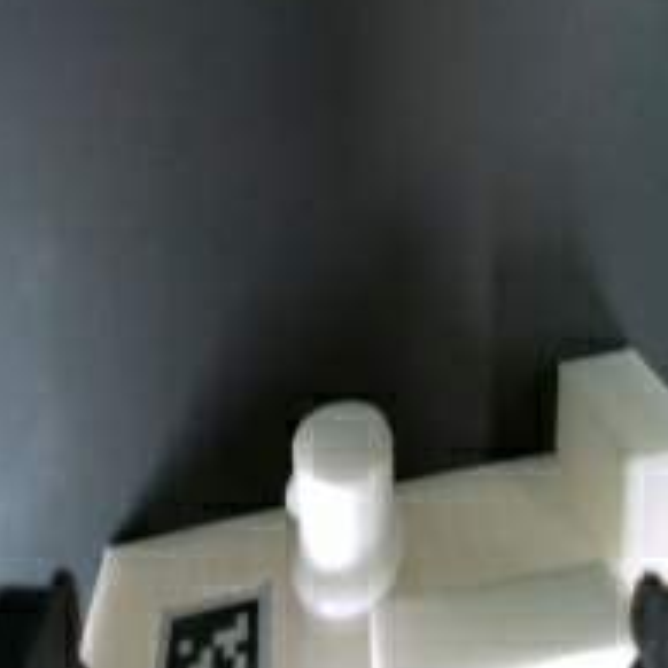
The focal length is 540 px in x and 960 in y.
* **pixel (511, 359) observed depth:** 14 cm.
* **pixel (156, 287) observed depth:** 13 cm.
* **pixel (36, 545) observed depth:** 14 cm.
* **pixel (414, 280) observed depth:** 13 cm.
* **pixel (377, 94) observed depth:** 12 cm.
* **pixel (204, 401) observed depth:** 13 cm.
